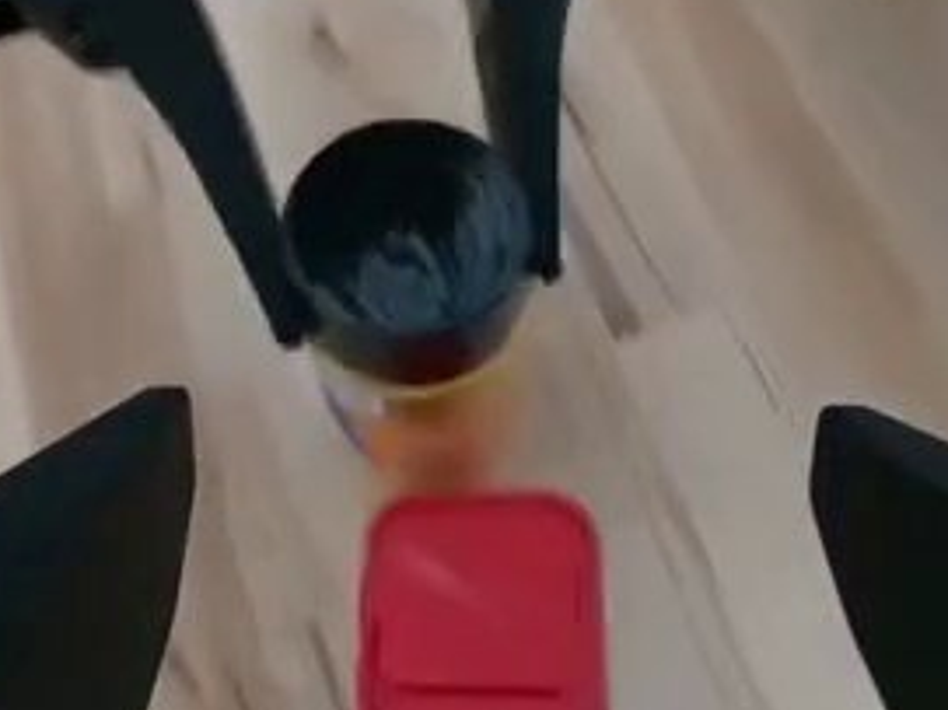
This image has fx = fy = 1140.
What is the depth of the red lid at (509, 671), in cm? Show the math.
Physical span ≈ 4.6 cm
Opposite edges: (362, 671), (603, 671)
Span in pixels = 603 - 362 = 241 px
Distance = focal length * physical span / span in pixels = 1140 * 4.6 / 241 = 21.8 cm
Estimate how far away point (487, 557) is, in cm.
22.6
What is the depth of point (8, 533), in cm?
7.4
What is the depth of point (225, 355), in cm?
34.5
